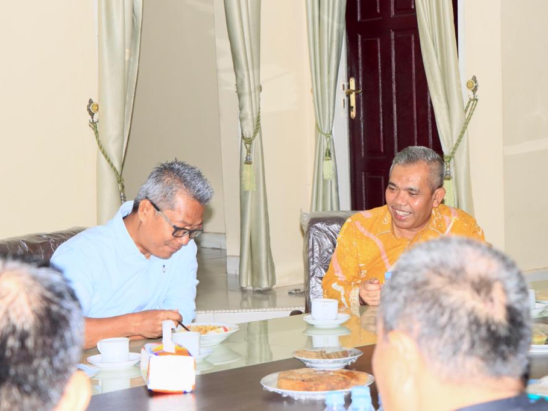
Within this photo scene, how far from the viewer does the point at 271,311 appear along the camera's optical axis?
594 centimetres

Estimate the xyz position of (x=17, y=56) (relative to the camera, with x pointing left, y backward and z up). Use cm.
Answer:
(165, -524, 96)

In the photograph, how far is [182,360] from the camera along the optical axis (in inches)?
79.8

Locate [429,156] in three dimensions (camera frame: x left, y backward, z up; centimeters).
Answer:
(-68, -359, 21)

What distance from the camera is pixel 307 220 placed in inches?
149

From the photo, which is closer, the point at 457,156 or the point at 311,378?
the point at 311,378

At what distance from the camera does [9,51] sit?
5201 millimetres

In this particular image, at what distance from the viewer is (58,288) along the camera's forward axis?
1.01 m

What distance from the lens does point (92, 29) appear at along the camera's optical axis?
5.58 meters

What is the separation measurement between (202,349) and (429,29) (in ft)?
14.0

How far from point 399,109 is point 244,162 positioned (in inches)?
54.0

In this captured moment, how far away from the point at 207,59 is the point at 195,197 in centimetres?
595

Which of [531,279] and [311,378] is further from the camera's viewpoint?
[531,279]

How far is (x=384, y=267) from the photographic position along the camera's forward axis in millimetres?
3606

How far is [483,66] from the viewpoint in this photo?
5974mm

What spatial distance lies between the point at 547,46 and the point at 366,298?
12.4 feet

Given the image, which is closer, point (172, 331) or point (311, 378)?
point (311, 378)

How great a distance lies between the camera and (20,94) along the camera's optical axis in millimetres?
5272

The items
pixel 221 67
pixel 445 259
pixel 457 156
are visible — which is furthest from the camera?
pixel 221 67

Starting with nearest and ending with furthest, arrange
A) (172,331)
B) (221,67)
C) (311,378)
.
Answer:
(311,378)
(172,331)
(221,67)

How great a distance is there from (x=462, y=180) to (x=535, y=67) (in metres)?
1.05

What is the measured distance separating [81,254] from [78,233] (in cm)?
39

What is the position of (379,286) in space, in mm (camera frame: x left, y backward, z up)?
(-404, -3144, -311)
